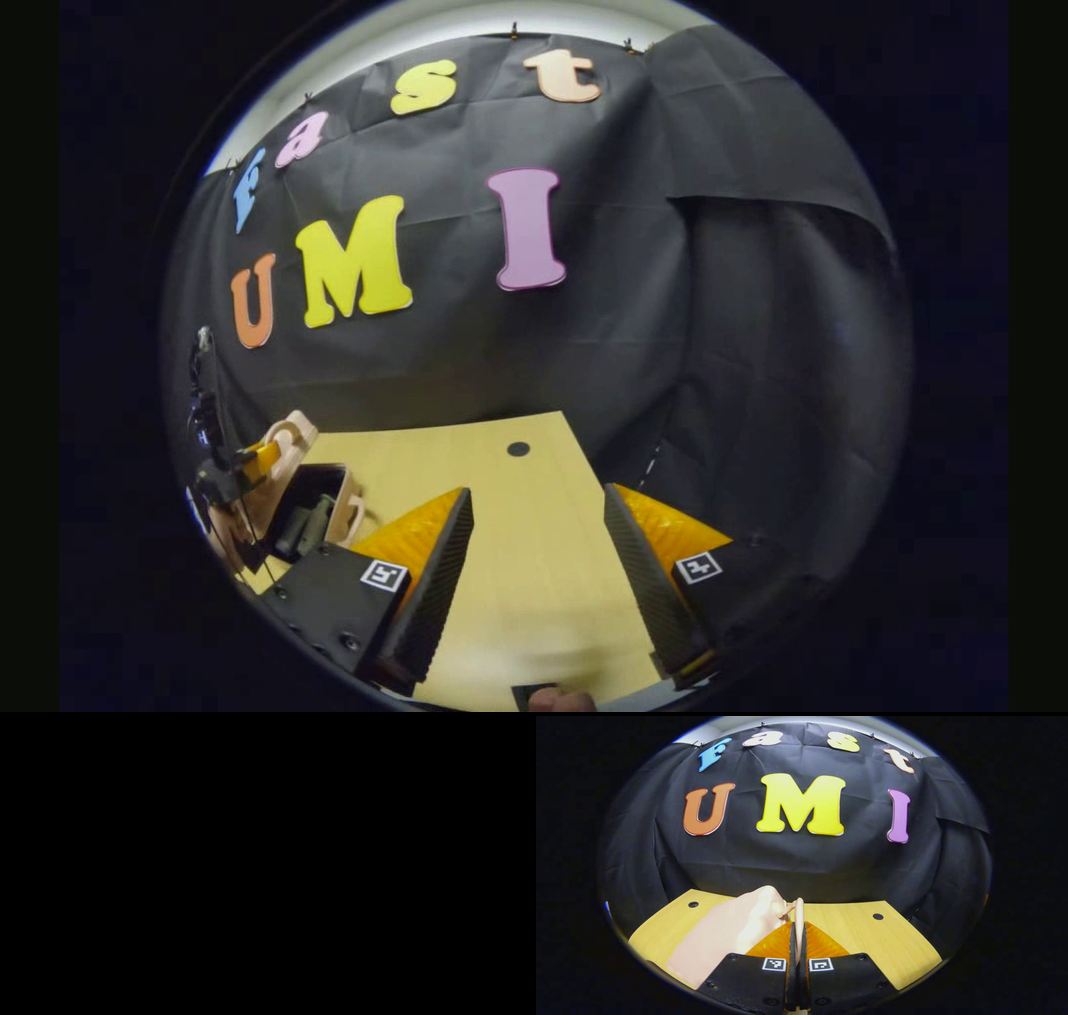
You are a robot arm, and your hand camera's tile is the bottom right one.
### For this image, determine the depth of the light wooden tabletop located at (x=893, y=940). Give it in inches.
12.0

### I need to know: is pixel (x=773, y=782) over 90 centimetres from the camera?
no

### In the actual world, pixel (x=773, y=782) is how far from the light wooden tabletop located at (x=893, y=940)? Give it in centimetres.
79.1

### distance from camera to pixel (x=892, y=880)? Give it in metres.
0.525

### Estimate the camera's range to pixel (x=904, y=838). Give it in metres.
0.458

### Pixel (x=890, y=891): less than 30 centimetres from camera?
no

